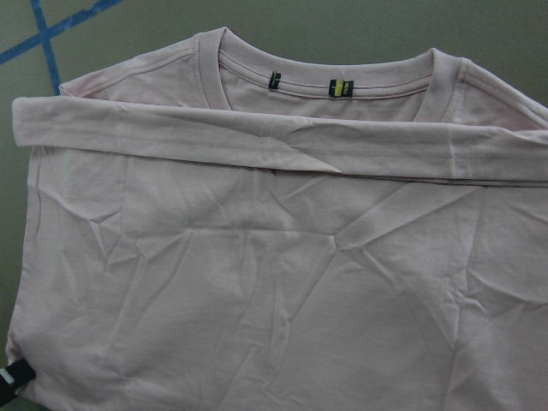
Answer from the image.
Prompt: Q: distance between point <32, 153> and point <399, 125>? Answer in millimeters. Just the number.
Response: 324

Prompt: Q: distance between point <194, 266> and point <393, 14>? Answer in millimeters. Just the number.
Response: 239

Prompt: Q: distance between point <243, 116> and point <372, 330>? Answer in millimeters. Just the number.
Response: 185

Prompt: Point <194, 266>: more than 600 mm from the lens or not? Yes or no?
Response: no

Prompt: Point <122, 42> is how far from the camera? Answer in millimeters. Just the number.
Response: 332

